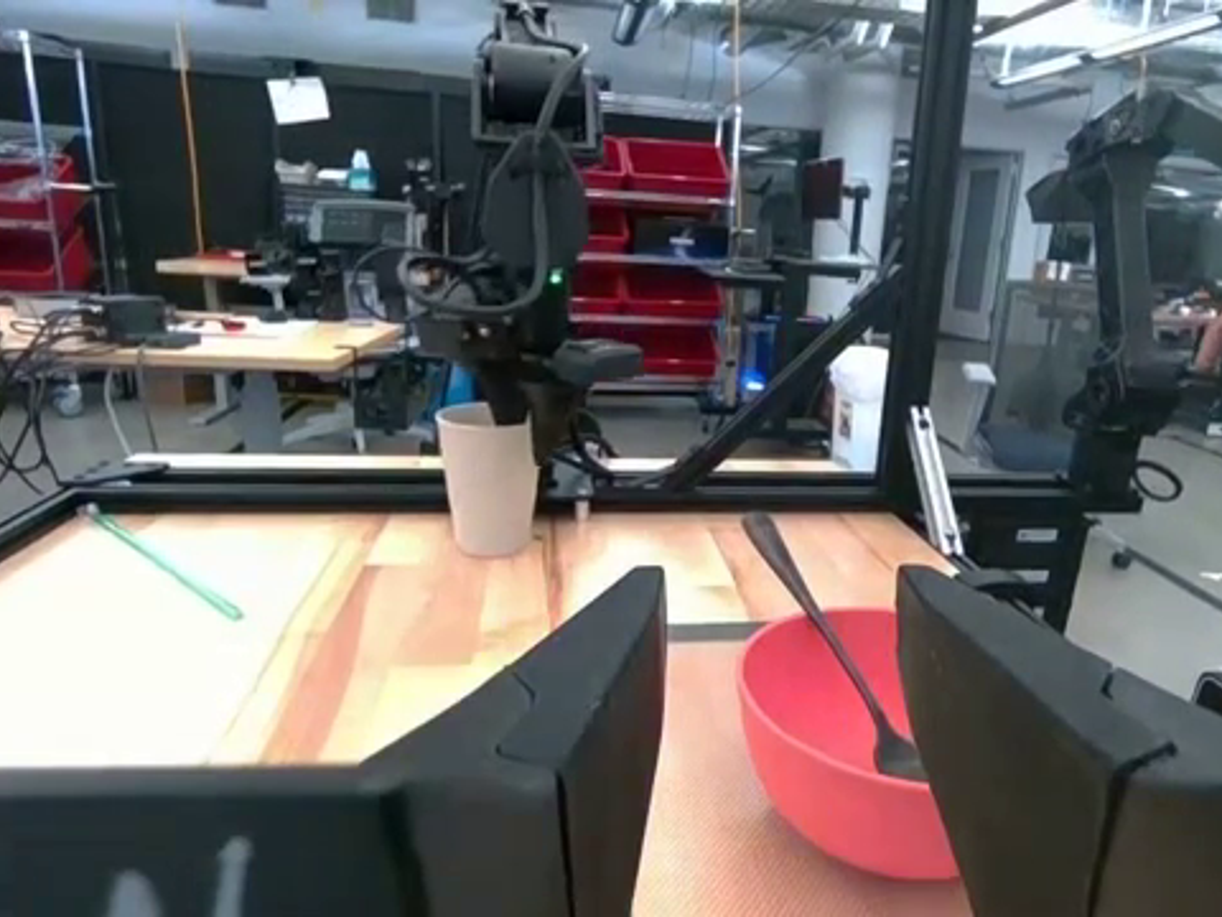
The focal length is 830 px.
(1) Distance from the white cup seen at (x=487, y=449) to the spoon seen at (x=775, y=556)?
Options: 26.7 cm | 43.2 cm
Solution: 26.7 cm
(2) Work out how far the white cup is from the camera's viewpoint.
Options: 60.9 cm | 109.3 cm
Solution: 60.9 cm
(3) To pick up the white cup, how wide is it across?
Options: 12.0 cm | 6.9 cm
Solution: 6.9 cm
